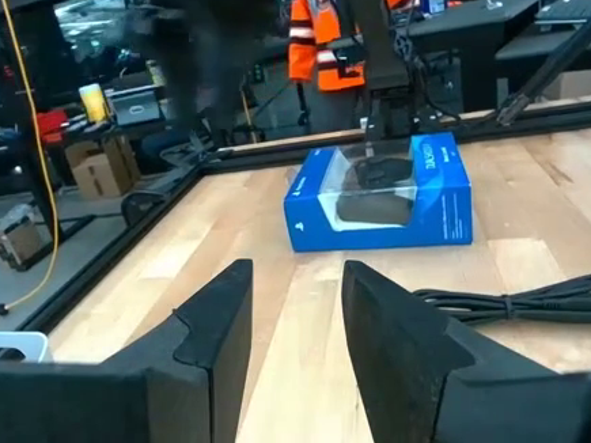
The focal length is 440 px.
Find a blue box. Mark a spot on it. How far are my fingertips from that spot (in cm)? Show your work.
Where the fingertips would meet: at (298, 280), depth ≈ 11.0 cm
Blue box: at (379, 195), depth ≈ 44.1 cm
Ahead = object depth - fingertip depth = 44.1 - 11.0 = 33.1 cm
Right of the fingertips ≈ 11.2 cm
Down from the fingertips ≈ -2.8 cm
Distance = √(ahead² + right² + down²) = √(33.1² + 11.2² + (-2.8)²) = 35.1 cm
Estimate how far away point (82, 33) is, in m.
3.335
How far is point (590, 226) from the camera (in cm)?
40.3
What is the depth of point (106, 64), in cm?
344.5
